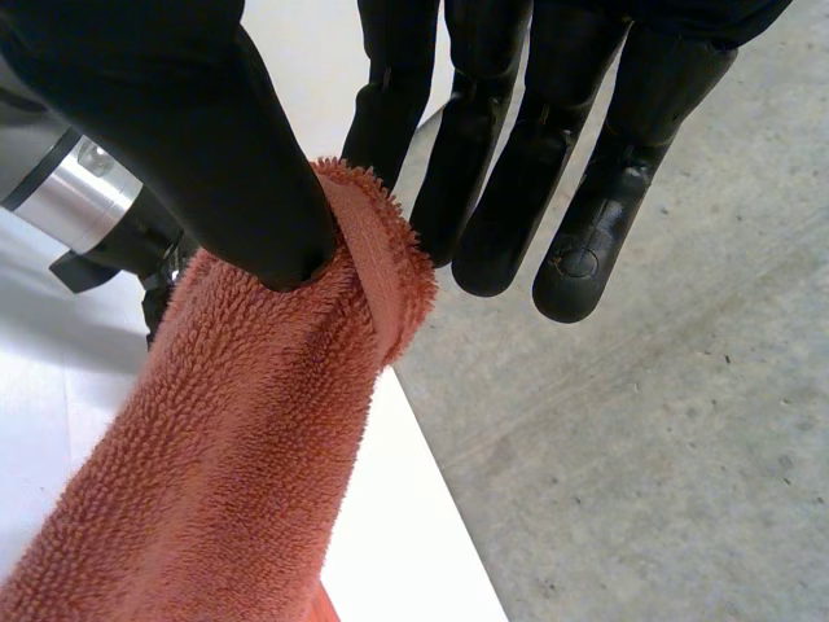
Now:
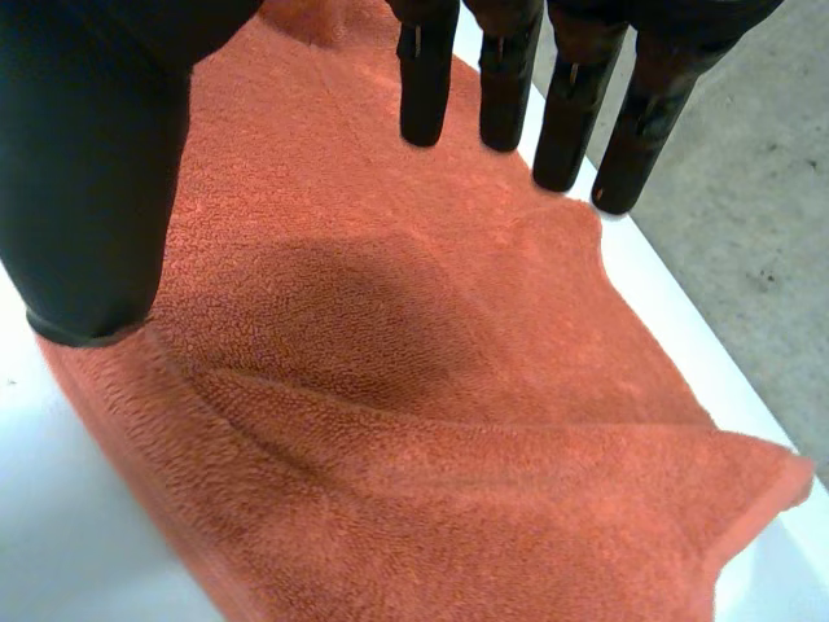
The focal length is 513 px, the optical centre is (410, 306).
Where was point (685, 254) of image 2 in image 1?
[495, 552]
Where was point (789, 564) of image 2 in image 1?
out of view
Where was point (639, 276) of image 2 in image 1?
[448, 579]
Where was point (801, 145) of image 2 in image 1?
[571, 485]
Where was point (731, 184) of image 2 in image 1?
[528, 502]
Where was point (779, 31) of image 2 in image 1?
[558, 399]
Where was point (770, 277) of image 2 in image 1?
[551, 586]
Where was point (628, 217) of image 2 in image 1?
[457, 510]
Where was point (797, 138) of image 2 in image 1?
[568, 479]
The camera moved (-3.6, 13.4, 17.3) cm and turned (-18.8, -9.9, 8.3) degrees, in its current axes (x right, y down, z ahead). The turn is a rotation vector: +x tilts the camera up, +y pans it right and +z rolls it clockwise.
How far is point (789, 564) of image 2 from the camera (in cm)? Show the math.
Match in image 1: out of view, so can't triangulate
Estimated depth ≈ 36.1 cm
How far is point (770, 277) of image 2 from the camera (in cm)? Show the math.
Match in image 1: (551, 586)
Lens distortion: small
Corrected for the turn = (551, 586) rotated by (18.8, 9.9, -8.3) degrees = (657, 379)
Shift in x = 657 - 770 = -113 px
Pixels from centre = 657 - 410 = 247 px
Depth = (focal length · move right - pixels from centre · move ahead) / shift = (513 · (-3.6) - 247 · 17.3) / (-113) = (-1846.8 - 4273.1) / (-113) = -6119.9 / (-113) = 54.2 cm
